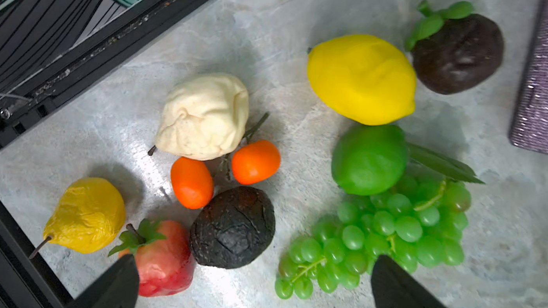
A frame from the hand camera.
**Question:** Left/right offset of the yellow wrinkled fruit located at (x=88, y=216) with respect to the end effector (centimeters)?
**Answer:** left: 12.9 cm

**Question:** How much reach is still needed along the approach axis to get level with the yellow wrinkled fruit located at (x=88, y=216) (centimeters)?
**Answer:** 9.3 cm

